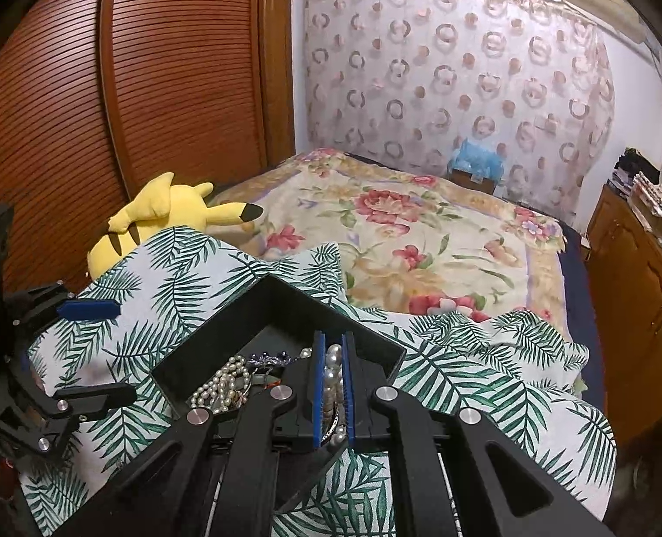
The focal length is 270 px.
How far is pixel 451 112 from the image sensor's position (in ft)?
4.833

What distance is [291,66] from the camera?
1.749 metres

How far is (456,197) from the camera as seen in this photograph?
3.497 ft

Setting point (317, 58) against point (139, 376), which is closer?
point (139, 376)

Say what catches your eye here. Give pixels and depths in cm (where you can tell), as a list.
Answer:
- floral bedspread (422, 225): 90.4 cm
- white pearl strand (333, 373)

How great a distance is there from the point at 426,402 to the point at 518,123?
1.903 m

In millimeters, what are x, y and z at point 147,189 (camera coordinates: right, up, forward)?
(-486, 212, 569)

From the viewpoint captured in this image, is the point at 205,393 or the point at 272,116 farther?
the point at 272,116

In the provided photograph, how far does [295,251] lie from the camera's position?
2.471 feet

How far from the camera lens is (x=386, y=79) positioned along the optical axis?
153.5cm

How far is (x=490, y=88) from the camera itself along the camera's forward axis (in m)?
1.223

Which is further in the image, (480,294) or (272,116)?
(272,116)

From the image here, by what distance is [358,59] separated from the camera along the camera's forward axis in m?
1.520

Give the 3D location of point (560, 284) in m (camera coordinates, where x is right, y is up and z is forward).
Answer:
(0.782, -0.048, 0.664)

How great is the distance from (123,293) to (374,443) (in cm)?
36.5

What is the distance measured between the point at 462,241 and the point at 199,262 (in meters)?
0.805

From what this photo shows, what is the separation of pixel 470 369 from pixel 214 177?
3.856 ft

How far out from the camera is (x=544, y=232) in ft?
2.904
